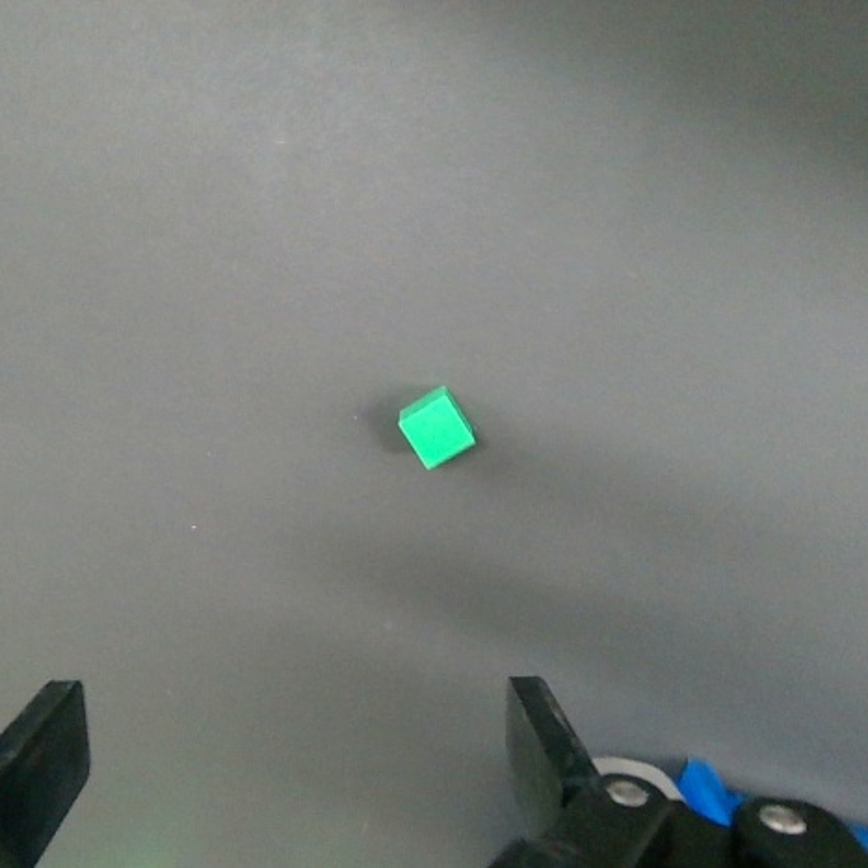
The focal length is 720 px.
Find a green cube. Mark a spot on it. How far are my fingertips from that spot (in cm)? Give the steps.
Where the fingertips would meet: at (298, 726), depth ≈ 16.4 cm
Green cube: at (435, 426), depth ≈ 45.6 cm
Forward = object depth − fingertip depth = 45.6 − 16.4 = 29.2 cm
Right of the fingertips ≈ 6.8 cm
Down from the fingertips ≈ -8.0 cm
Straight-line distance = √(forward² + right² + down²) = √(29.2² + 6.8² + (-8.0)²) = 31.0 cm
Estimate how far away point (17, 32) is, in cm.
44.2
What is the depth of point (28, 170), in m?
0.47
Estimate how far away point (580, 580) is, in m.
0.51
